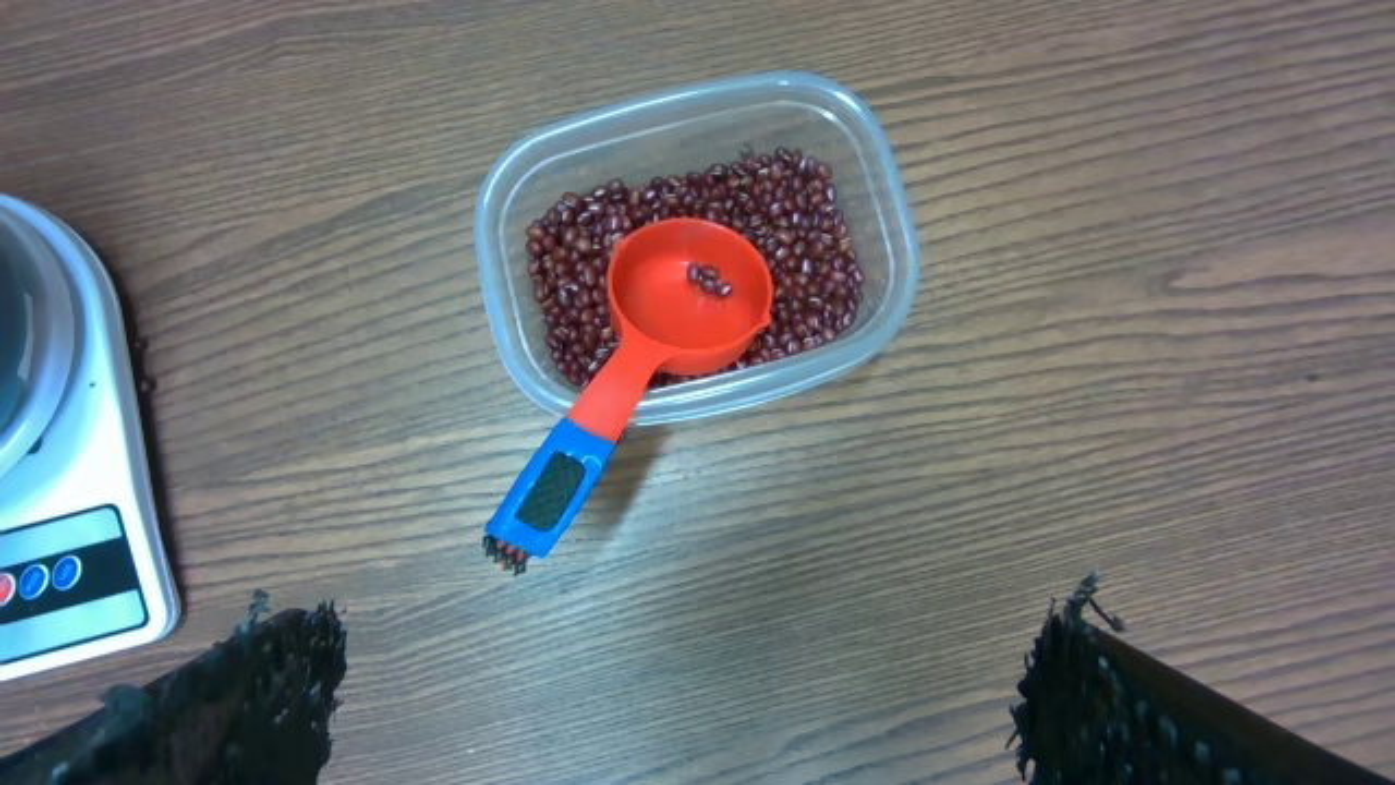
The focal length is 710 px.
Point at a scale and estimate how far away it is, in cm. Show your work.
Position in the image: (90, 600)
Edges: (89, 249), (89, 657)
Size in the image = 657 − 249 = 408 px
Real size ≈ 18.0 cm
Distance from the camera = focal length × real size / size in the image = 710 × 18.0 / 408 = 31.3 cm
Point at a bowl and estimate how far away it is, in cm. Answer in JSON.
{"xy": [676, 131], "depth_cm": 27.9}
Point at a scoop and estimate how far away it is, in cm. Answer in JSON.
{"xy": [685, 328], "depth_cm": 27.8}
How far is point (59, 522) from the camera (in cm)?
30.2
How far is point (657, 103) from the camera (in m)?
0.26
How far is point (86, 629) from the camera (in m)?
0.30
